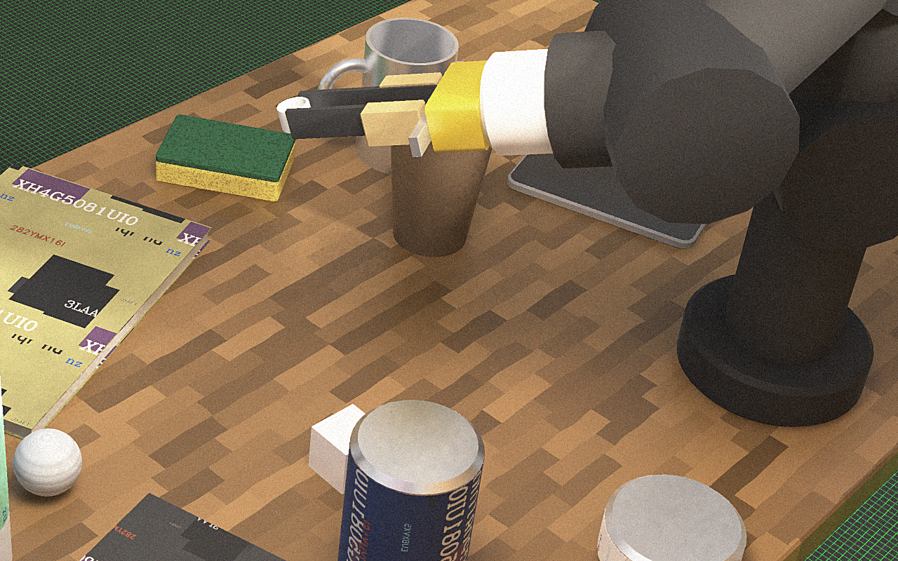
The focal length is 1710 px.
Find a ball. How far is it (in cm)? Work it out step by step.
Pixel: (47, 462)
Opposite edges: (23, 486), (71, 438)
Size in pixels = √((71 − 23)² + (486 − 438)²) = 68 px
Real size ≈ 3.9 cm
Depth = focal length × real size / size in pixels = 1710 × 3.9 / 68 = 98.1 cm
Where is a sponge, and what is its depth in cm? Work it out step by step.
Pixel: (225, 158)
Opposite edges: (160, 146), (290, 169)
Size in pixels = √((290 − 160)² + (169 − 146)²) = 132 px
Real size ≈ 9.8 cm
Depth = focal length × real size / size in pixels = 1710 × 9.8 / 132 = 127.0 cm
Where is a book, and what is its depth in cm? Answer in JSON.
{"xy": [75, 285], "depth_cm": 115.6}
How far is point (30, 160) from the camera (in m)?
2.69
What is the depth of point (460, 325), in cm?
118.7
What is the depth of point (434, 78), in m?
1.00
